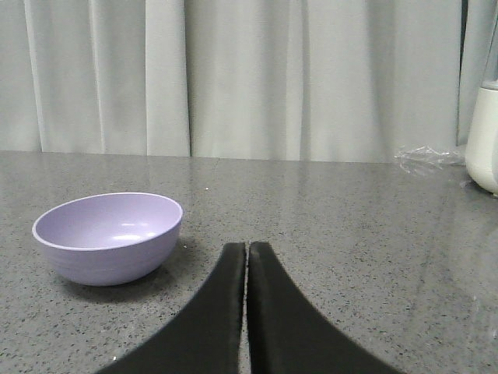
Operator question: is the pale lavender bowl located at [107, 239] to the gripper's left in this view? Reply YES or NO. YES
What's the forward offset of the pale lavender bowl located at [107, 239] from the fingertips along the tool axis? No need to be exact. 26 cm
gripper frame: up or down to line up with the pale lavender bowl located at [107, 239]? down
